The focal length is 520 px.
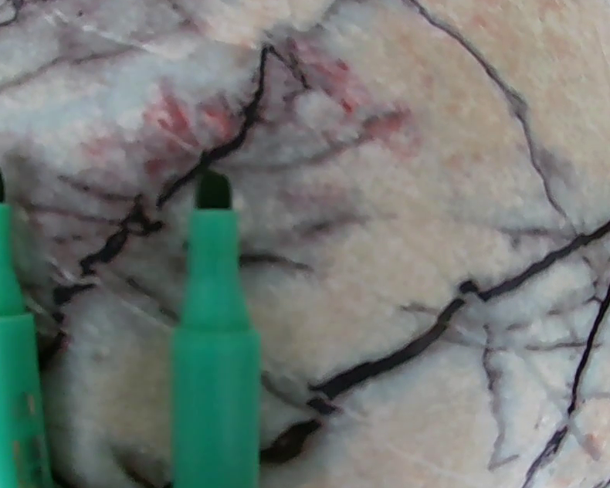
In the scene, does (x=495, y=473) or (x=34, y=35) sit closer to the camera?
(x=34, y=35)

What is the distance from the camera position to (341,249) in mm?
100

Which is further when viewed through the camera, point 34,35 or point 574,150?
point 574,150

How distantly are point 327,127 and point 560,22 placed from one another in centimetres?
8.0

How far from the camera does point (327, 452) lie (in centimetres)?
9.9

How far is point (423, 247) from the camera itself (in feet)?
0.34

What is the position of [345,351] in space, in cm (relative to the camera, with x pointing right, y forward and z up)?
(0.8, 10.0, -2.1)

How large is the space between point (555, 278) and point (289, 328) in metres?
0.07

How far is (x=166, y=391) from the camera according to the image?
0.09 metres

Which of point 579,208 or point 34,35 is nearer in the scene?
point 34,35

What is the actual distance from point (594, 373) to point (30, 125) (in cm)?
14.5

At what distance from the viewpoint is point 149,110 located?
0.303 feet

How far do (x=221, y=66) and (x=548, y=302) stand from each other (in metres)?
0.09

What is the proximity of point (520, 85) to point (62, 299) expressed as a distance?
112 mm

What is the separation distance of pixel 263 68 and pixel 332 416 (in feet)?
0.23

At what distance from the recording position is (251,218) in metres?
0.10

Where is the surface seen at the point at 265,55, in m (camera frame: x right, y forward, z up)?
(-0.007, 0.098, 0.037)

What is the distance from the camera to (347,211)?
10.1 cm

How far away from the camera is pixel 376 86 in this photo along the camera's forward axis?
104 mm

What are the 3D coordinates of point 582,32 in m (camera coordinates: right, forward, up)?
(0.082, 0.121, 0.059)

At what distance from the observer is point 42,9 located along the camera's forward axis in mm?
87
